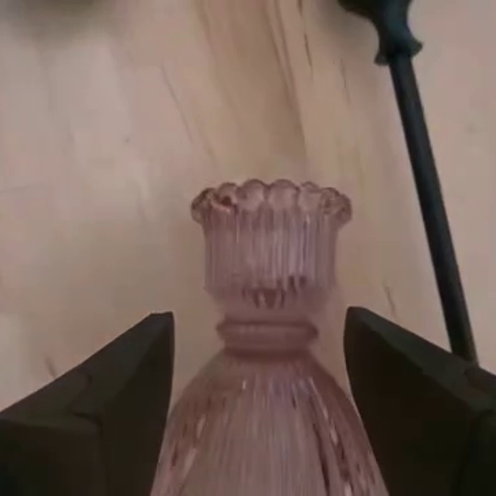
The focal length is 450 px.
Operator: Q: in the gripper's frame, how should the end effector translate to align with the black stem near column 425, row 207 (meters)?
Robot: right by 0.048 m, then up by 0.022 m
Operator: Advance the TCP 0.041 m along its approach direction: would it remain short of the black stem near column 425, row 207?
Robot: no
